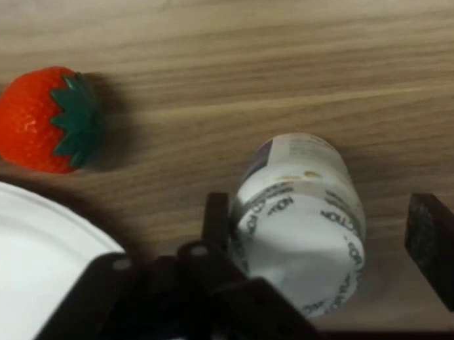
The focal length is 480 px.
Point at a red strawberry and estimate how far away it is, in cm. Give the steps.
Position in the image: (31, 123)
Edges: (43, 69), (43, 171)
Size in pixels = 171 - 69 = 102 px
Physical size ≈ 4.2 cm
Depth = focal length · physical size / size in pixels = 480 · 4.2 / 102 = 19.8 cm
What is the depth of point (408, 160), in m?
0.213
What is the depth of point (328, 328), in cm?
23.6
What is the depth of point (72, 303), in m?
0.100
